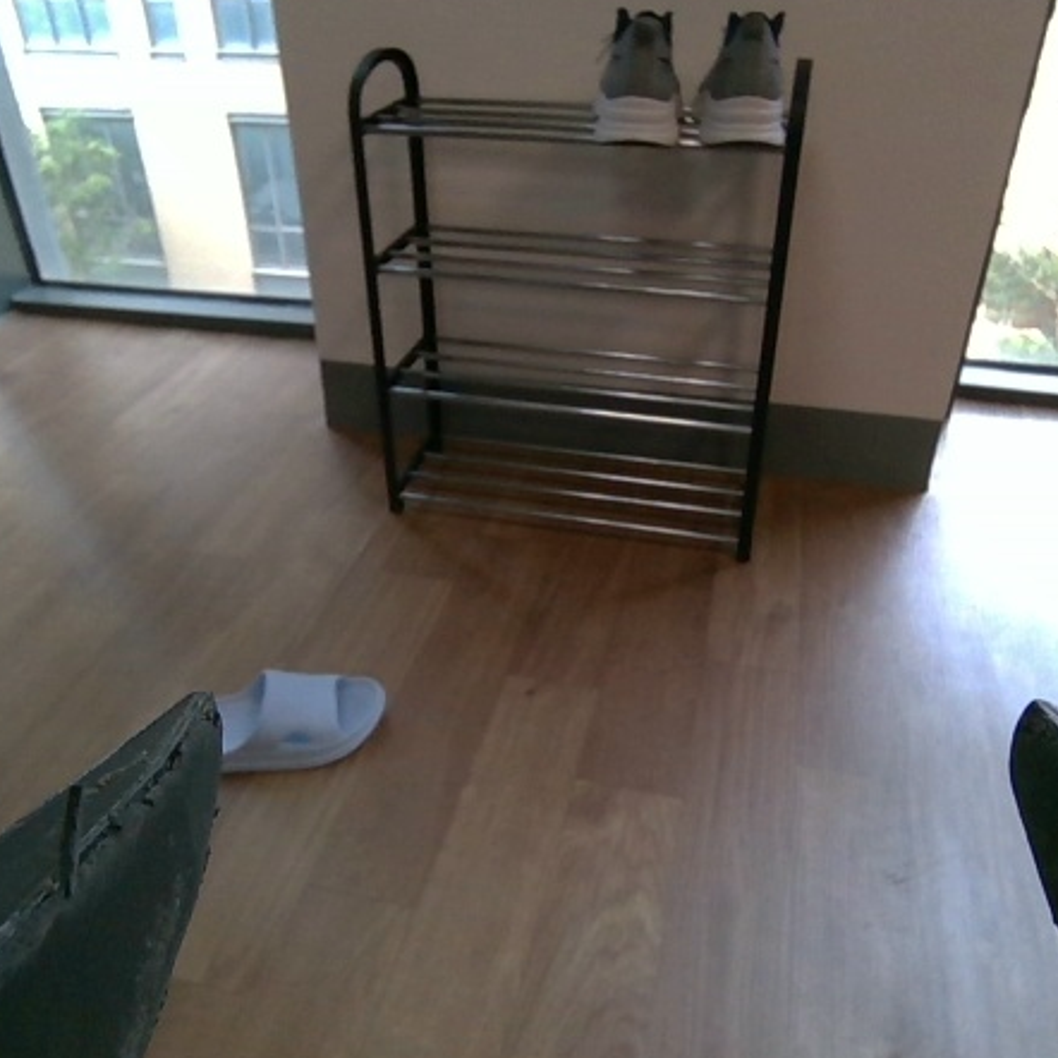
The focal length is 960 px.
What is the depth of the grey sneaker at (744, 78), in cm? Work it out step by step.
Actual size: about 7.6 cm
Edges: (704, 78), (781, 78)
Size in the image = 781 - 704 = 77 px
Distance = focal length * actual size / size in the image = 960 * 7.6 / 77 = 94.8 cm
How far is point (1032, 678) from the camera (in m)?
0.958
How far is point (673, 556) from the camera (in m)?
1.137
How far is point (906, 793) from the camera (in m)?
0.833
